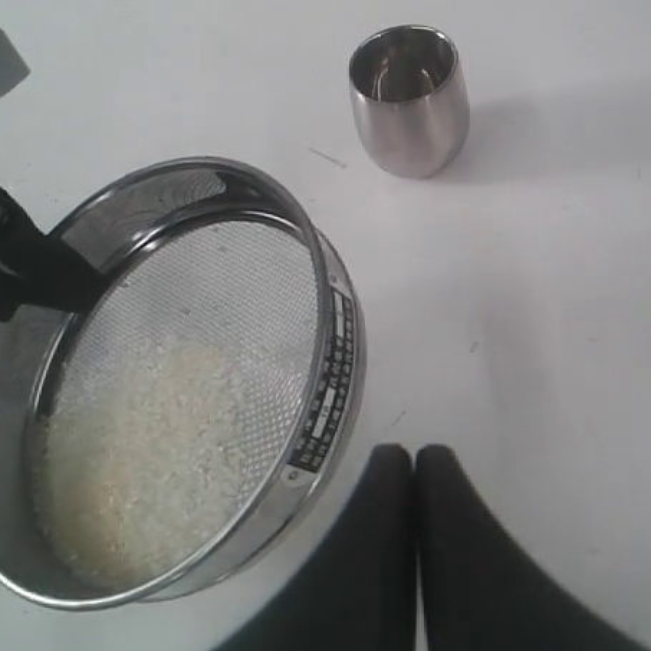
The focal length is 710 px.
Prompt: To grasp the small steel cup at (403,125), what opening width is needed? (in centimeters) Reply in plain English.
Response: The estimated width of the small steel cup at (403,125) is 7.1 cm.

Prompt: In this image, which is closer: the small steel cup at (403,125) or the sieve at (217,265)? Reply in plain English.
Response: In this photo, of the small steel cup at (403,125) and the sieve at (217,265), the one closer to the camera is the sieve.

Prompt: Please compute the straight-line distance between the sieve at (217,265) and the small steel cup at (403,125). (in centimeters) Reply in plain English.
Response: The 3D distance between the sieve at (217,265) and the small steel cup at (403,125) comes to 16.5 cm.

